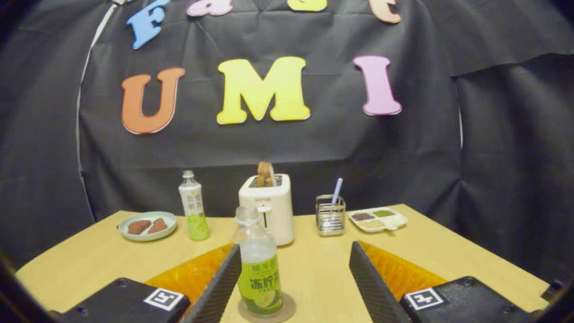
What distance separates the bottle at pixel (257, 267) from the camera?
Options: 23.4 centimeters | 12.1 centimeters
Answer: 23.4 centimeters
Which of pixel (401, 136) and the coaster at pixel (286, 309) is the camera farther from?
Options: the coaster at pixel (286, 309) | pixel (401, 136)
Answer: pixel (401, 136)
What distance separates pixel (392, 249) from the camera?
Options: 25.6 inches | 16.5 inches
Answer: 16.5 inches
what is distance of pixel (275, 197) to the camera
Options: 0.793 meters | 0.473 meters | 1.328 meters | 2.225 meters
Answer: 0.473 meters
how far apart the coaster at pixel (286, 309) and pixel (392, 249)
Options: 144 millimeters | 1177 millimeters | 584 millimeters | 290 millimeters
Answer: 290 millimeters
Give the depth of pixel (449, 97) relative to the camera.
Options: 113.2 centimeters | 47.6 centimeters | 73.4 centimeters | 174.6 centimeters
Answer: 73.4 centimeters
